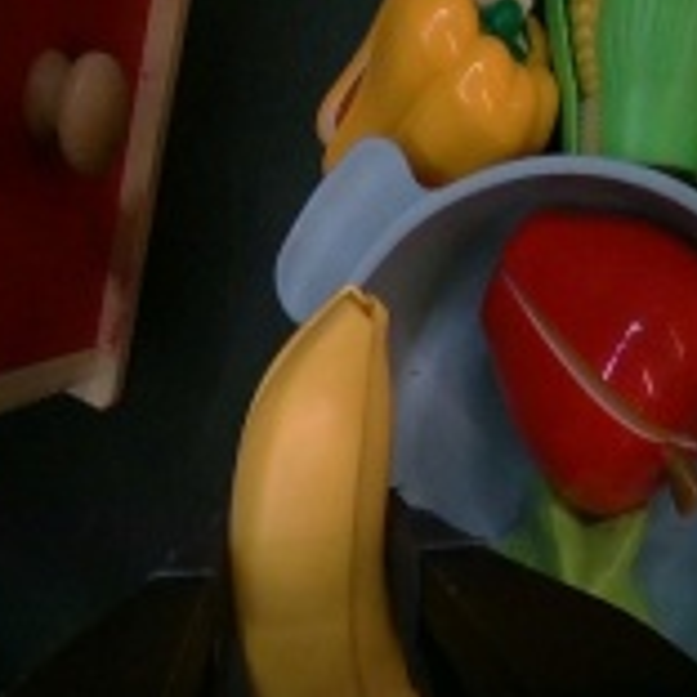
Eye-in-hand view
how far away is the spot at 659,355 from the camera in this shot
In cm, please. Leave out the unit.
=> 14.5
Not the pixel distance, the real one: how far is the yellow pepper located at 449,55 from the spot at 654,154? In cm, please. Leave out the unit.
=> 4.7
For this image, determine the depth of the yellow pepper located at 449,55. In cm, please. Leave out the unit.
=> 16.6
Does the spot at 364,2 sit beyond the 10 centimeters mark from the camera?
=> Yes.
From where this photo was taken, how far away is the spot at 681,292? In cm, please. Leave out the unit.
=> 14.6
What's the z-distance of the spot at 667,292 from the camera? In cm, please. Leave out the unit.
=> 14.6
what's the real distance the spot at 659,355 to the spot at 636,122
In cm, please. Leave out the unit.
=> 4.0
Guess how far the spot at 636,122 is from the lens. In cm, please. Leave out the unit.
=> 15.9
